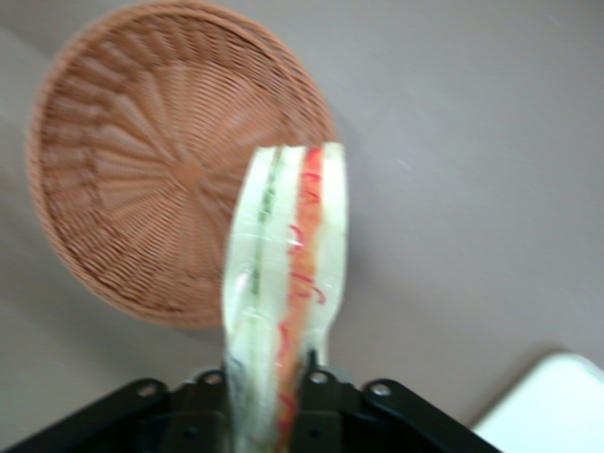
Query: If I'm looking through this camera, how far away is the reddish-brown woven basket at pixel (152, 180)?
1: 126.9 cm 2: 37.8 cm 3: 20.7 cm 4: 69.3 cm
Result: 2
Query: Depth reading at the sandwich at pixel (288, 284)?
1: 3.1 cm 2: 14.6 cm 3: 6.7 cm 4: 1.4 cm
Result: 2
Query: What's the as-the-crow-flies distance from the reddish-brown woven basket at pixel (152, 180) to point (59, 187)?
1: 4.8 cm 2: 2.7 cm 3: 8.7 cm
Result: 3
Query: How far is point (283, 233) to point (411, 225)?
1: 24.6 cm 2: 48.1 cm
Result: 1
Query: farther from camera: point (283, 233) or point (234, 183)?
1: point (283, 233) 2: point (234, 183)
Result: 2
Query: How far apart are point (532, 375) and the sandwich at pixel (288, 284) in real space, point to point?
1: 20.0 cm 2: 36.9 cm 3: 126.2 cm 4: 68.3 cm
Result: 2
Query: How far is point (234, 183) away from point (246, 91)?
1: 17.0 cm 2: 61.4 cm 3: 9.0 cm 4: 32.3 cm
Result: 3
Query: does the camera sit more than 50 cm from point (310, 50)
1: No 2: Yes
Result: 1
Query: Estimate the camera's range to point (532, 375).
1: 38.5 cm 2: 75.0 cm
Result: 1
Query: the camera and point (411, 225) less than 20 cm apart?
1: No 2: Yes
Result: 1
